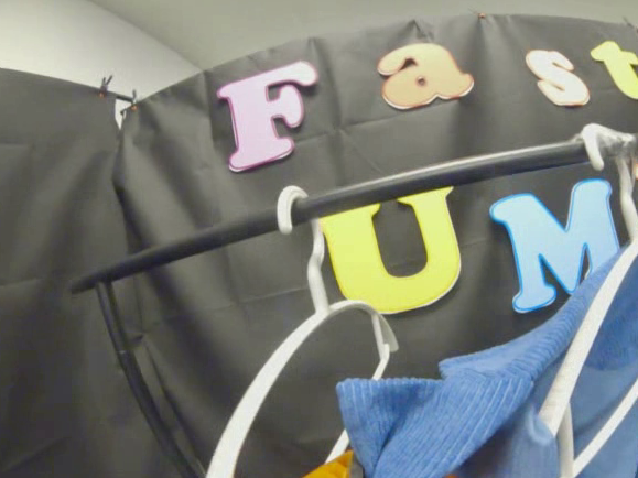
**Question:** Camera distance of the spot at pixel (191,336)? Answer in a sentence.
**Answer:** The picture puts the spot at pixel (191,336) at a depth of 77.7 cm.

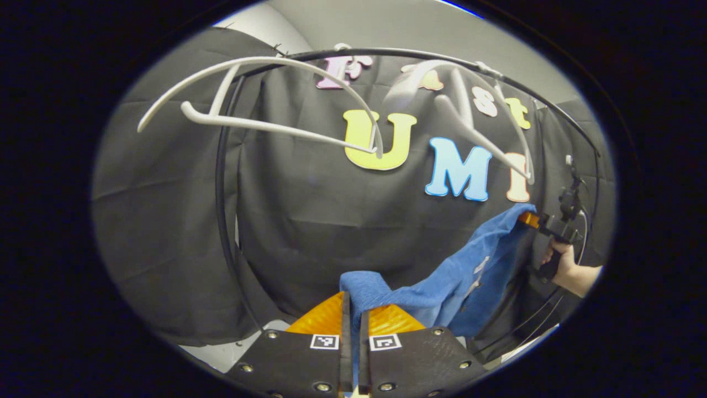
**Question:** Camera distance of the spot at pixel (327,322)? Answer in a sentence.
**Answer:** The picture puts the spot at pixel (327,322) at a depth of 8.2 cm.

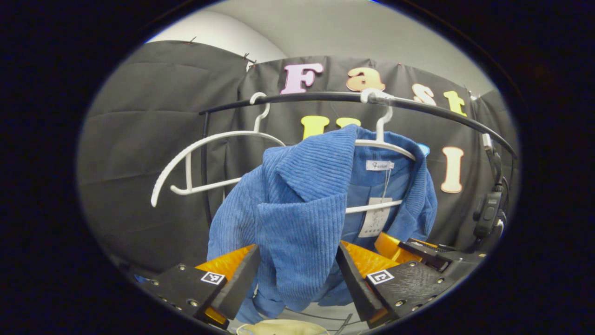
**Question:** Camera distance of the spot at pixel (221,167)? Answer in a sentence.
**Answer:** The picture puts the spot at pixel (221,167) at a depth of 89.6 cm.

